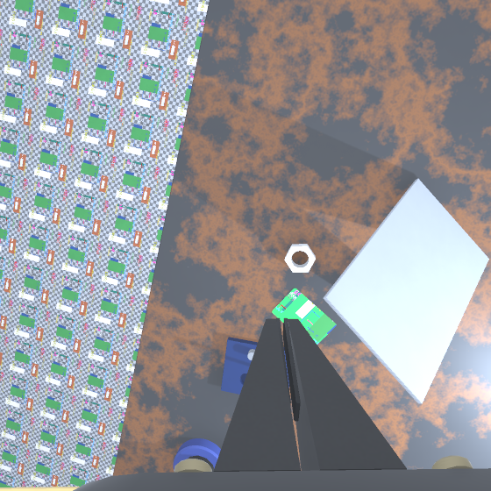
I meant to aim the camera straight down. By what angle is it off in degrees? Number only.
13
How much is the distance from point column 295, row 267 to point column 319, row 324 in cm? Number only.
10
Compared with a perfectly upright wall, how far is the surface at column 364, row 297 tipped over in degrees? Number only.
46
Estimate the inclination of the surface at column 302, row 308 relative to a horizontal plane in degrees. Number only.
0
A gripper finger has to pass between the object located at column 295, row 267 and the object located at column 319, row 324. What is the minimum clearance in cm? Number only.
3
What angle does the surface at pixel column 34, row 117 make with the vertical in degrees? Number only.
90
